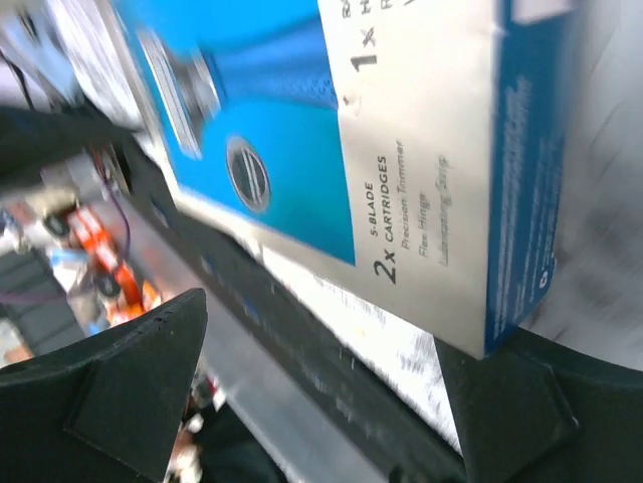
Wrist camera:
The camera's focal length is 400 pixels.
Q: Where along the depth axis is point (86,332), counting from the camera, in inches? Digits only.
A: 30.5
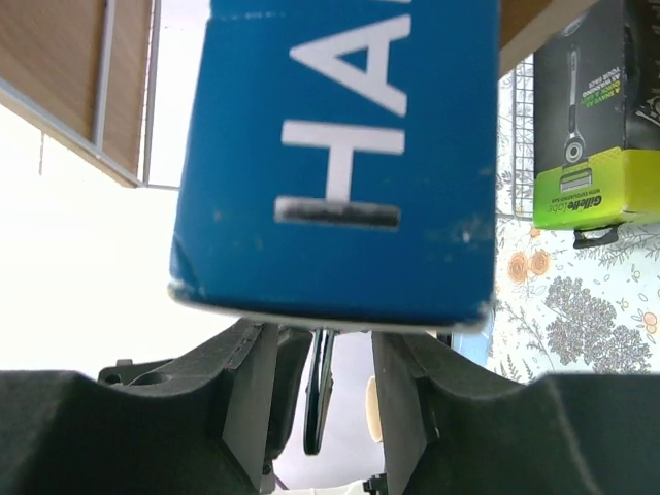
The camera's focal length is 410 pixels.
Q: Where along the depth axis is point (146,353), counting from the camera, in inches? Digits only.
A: 33.2
